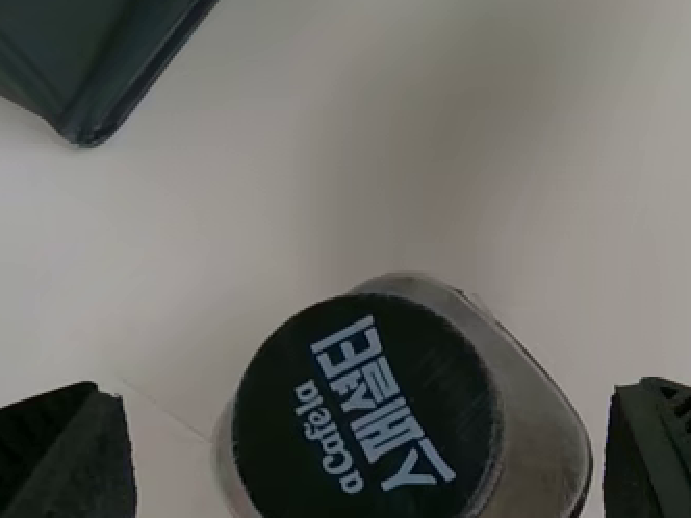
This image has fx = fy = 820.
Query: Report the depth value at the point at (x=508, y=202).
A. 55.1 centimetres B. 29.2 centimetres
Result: B
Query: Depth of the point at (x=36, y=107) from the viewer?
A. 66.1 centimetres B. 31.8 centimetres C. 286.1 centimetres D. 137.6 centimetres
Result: B
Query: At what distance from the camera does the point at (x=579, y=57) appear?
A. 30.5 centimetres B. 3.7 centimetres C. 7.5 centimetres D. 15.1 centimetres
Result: A
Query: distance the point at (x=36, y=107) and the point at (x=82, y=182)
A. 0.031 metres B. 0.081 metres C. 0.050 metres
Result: A
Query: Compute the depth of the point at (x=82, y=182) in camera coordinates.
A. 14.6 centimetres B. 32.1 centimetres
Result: B
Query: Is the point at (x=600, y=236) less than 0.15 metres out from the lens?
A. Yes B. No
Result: B
